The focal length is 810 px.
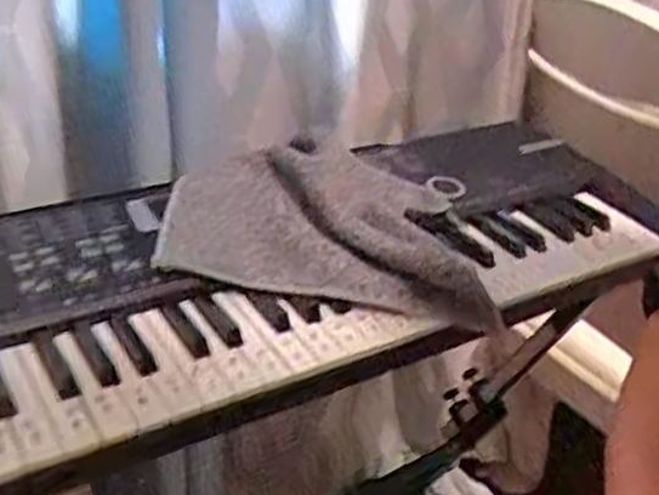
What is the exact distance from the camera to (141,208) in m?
0.578

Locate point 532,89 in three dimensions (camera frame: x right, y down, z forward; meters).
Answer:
(0.233, -0.182, 0.924)

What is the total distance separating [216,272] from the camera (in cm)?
52.3

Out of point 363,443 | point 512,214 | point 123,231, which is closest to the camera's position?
point 123,231

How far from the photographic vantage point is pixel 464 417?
1.013 meters

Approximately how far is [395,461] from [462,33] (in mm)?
718

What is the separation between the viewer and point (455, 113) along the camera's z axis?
922mm

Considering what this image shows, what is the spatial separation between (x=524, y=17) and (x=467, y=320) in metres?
0.466

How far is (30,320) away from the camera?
46.8cm

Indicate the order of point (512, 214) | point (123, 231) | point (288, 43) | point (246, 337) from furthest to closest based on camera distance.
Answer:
point (288, 43)
point (512, 214)
point (123, 231)
point (246, 337)

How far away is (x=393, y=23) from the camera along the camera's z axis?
94.0cm

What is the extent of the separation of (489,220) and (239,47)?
288mm

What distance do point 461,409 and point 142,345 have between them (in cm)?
62.5

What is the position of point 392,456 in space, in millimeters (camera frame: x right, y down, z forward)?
(103, 342, 1324)

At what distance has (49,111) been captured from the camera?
33.52 inches

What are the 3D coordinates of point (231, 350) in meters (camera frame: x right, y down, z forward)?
(-0.058, 0.060, 0.476)

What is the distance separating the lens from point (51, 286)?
488 millimetres

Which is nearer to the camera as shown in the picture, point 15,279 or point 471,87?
point 15,279

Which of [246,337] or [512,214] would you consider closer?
[246,337]

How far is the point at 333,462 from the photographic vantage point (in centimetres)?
126.1

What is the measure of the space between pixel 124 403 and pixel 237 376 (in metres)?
0.065

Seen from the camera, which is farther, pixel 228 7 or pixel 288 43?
pixel 288 43

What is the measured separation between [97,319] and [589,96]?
69.7 cm
